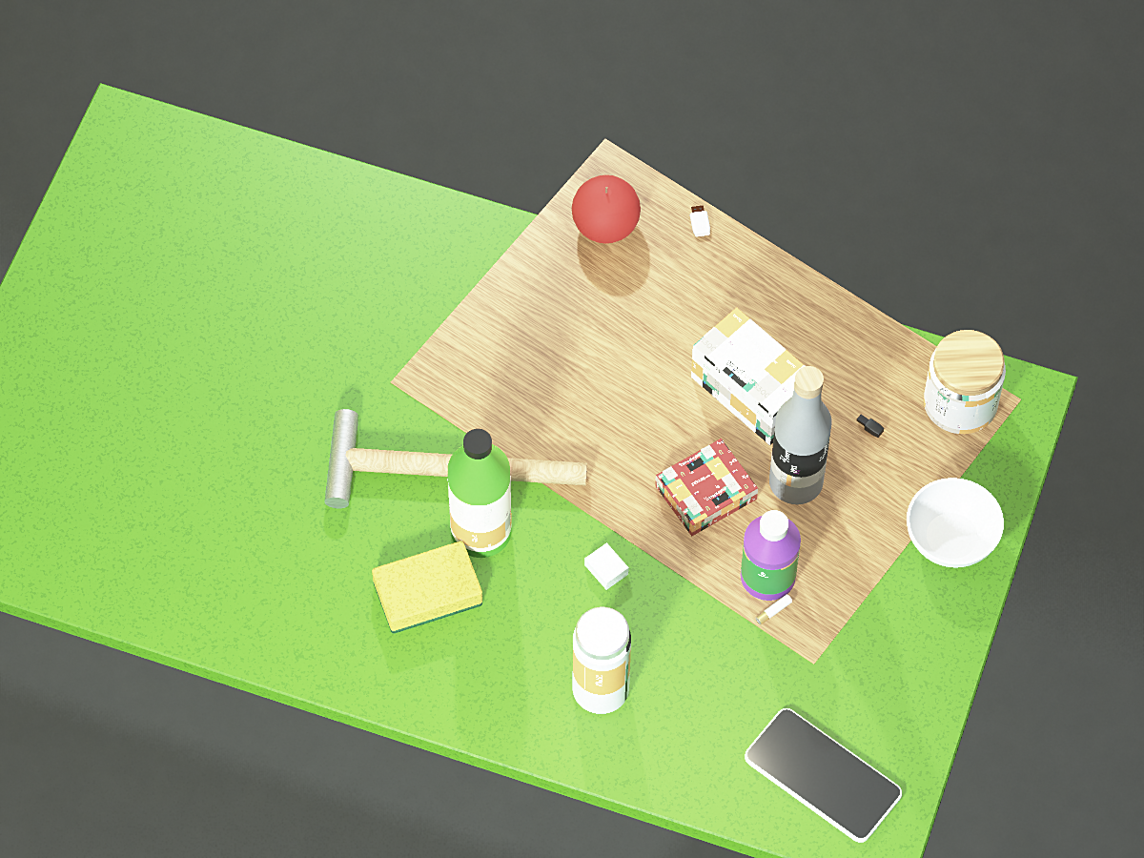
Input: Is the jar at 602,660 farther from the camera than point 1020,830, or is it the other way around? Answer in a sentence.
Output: Of the two, the jar at 602,660 and point 1020,830, the farther is point 1020,830.
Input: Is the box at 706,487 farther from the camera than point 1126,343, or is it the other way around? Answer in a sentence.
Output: Of the two, the box at 706,487 and point 1126,343, the farther is point 1126,343.
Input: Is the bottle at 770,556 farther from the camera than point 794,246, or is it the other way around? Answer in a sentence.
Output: Of the two, the bottle at 770,556 and point 794,246, the farther is point 794,246.
